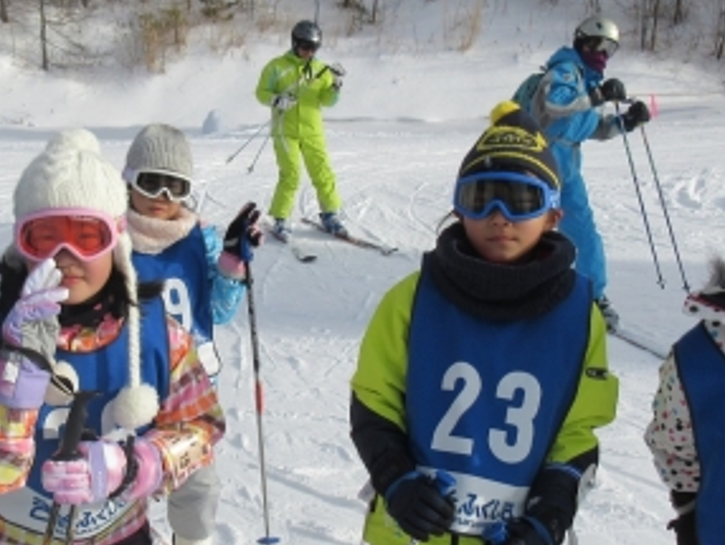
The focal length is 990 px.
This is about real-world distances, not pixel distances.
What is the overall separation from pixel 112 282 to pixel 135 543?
67 cm

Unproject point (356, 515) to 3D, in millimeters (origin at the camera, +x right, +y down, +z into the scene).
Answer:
(-34, 1077, 4359)

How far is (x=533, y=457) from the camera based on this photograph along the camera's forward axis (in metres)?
2.23

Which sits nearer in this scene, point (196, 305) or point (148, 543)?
point (148, 543)

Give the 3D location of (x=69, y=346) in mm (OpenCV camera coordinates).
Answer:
(-676, 170, 2208)

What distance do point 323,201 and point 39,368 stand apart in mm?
6751

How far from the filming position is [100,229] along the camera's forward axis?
2.21 metres

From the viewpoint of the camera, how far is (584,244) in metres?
5.93

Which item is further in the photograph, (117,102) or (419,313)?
(117,102)

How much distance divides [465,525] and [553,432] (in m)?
0.29

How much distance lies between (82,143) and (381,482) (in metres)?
1.09

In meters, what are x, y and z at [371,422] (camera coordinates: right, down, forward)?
(0.02, 0.34, 2.27)

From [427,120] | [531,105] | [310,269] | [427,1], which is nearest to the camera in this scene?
[531,105]

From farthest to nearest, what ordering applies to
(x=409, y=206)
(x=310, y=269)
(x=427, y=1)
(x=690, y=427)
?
1. (x=427, y=1)
2. (x=409, y=206)
3. (x=310, y=269)
4. (x=690, y=427)

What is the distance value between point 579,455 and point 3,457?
126cm

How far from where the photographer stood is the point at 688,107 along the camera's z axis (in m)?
17.0

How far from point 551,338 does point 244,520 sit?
2.42 metres

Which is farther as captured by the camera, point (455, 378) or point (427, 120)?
point (427, 120)

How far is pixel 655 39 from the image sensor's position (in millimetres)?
22687

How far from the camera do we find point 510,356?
2195 millimetres

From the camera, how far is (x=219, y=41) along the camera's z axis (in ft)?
68.6

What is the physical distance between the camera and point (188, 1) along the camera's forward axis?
22159mm

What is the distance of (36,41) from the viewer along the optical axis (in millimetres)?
21082
